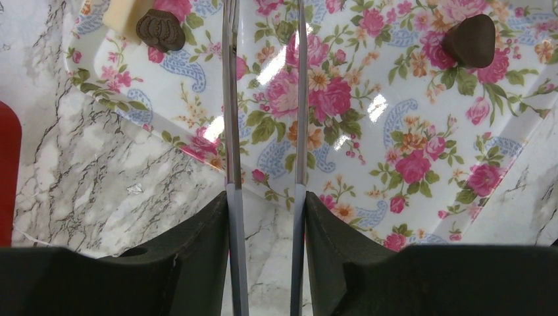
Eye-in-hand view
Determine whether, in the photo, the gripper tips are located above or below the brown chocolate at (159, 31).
below
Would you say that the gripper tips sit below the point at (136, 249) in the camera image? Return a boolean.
false
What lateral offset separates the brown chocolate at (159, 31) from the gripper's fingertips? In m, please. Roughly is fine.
0.07 m left
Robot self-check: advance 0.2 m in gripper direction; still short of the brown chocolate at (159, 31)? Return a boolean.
false
